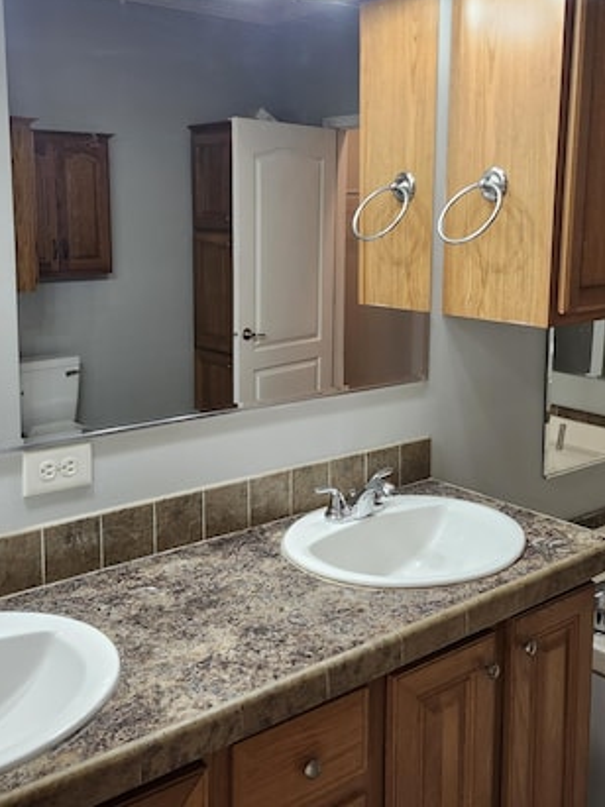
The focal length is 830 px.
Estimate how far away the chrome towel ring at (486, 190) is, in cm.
183.0
